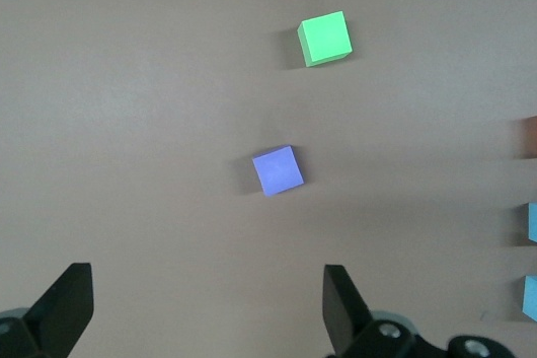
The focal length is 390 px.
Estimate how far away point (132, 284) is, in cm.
66.1
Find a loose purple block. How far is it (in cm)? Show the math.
Location: (278, 170)
Endpoints: (270, 150), (285, 190)
Size in the image = √((285 − 270)² + (190 − 150)²) = 43 px
Physical size ≈ 6.3 cm
Distance = focal length × physical size ÷ size in the image = 390 × 6.3 ÷ 43 = 57.1 cm
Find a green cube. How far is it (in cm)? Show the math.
Location: (324, 40)
Endpoints: (301, 45), (347, 33)
Size in the image = √((347 − 301)² + (45 − 33)²) = 48 px
Physical size ≈ 6.8 cm
Distance = focal length × physical size ÷ size in the image = 390 × 6.8 ÷ 48 = 55.2 cm
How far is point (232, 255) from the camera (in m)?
0.650
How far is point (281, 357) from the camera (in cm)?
65.3
